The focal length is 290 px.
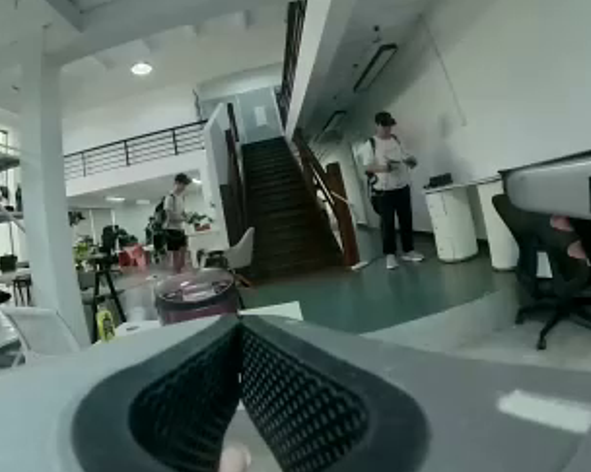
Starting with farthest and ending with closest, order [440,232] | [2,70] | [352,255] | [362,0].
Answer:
[352,255]
[440,232]
[362,0]
[2,70]

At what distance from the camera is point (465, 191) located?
277.5cm

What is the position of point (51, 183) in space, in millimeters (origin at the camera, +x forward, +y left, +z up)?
(1534, 1642, 291)

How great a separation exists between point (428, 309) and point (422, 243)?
7.083 ft

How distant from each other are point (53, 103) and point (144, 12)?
982 mm

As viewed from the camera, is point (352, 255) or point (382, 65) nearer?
point (382, 65)

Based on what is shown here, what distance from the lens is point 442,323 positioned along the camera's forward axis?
189.5 cm

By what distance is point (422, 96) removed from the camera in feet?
10.69

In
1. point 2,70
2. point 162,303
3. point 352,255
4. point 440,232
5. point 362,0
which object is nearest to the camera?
point 162,303

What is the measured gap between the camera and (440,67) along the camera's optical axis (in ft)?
9.03

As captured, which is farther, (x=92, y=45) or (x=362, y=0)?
(x=362, y=0)

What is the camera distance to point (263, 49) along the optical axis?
6.37 m

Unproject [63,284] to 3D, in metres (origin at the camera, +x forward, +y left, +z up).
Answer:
(1.597, 1.510, -0.401)

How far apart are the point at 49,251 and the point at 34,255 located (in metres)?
0.14

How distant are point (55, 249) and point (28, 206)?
356 mm

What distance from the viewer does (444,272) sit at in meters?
2.67

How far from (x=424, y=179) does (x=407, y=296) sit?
6.941ft

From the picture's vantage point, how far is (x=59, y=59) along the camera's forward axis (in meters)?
1.48

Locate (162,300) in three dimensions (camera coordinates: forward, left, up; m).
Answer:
(0.766, 0.360, -0.191)

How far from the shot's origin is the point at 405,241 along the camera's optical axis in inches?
134.10

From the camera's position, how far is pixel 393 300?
2.35 meters

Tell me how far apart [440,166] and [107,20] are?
3.73 metres

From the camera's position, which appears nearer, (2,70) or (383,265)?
(2,70)
